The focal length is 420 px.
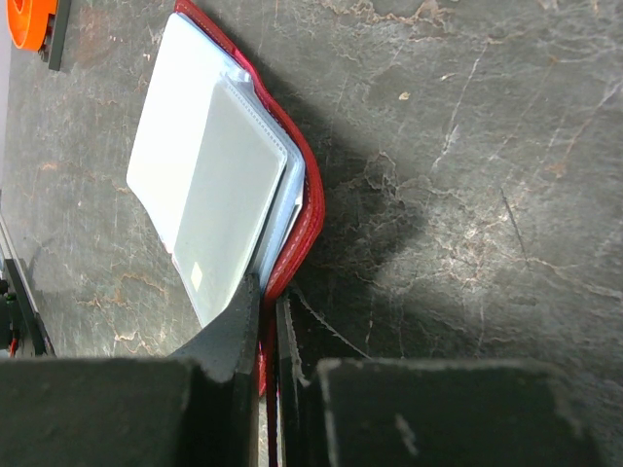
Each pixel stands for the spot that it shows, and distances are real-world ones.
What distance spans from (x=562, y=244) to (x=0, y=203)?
2.434 ft

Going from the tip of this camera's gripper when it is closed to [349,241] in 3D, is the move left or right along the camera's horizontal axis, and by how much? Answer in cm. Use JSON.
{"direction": "right", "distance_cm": 2.7}

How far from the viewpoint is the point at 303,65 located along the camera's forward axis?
0.148m

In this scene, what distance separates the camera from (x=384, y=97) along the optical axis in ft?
0.411

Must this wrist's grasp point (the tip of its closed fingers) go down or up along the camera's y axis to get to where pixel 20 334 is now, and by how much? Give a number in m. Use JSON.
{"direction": "down", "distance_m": 0.096}

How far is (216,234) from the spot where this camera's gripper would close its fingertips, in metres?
0.029

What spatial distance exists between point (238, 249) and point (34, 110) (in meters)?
0.432

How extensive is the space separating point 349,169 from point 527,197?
52 mm

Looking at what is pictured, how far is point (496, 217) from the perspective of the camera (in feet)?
0.341

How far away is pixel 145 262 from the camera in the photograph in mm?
239

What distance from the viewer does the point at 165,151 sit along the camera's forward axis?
7.89 inches

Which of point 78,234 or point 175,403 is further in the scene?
point 78,234

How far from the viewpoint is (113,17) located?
272mm

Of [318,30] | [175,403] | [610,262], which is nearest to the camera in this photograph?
[175,403]

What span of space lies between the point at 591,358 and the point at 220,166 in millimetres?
125

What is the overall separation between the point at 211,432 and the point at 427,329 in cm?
8.8

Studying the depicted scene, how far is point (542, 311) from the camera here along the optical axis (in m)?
0.098

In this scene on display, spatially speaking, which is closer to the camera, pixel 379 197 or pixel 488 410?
pixel 488 410

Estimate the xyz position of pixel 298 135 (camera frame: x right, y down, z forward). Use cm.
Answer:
(-0.5, -3.2, 13.7)

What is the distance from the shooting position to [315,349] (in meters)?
0.082

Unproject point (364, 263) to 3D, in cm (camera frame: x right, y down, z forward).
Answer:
(1.6, 0.9, 13.1)

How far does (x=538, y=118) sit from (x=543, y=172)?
0.48 inches

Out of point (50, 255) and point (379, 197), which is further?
point (50, 255)

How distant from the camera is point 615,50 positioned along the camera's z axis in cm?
8.9

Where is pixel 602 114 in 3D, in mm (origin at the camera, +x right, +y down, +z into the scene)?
(58, -24, 90)

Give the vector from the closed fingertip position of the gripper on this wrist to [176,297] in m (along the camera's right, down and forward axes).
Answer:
(-0.055, 0.016, 0.064)

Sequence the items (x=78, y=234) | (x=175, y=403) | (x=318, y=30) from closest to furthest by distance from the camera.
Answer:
(x=175, y=403), (x=318, y=30), (x=78, y=234)
